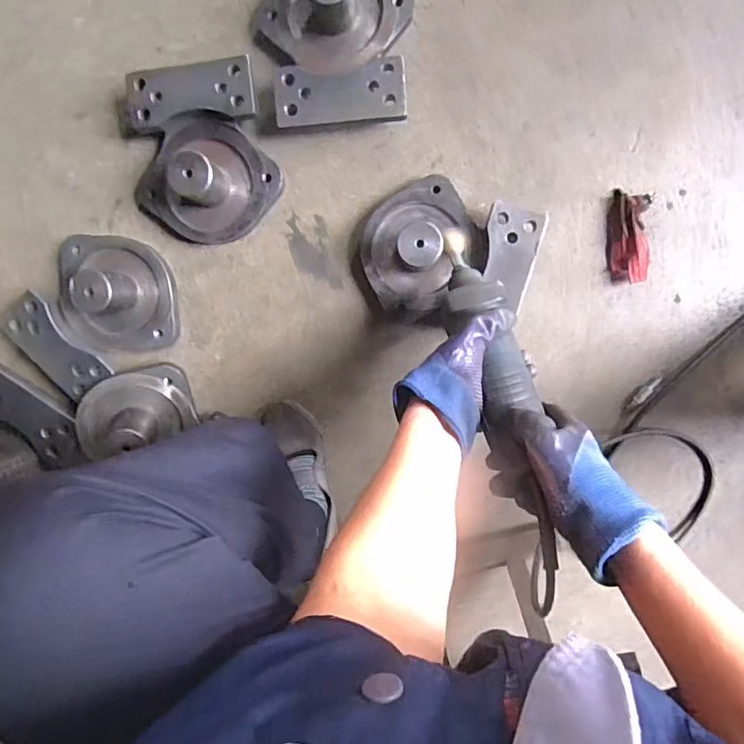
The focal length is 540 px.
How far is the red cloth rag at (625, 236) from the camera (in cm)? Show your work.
Edge pixels: (618, 188), (618, 284)
True size ≈ 11.2 cm
Apparent size = 284 - 188 = 96 px
Depth = focal length · true size / apparent size = 540 · 11.2 / 96 = 63.0 cm
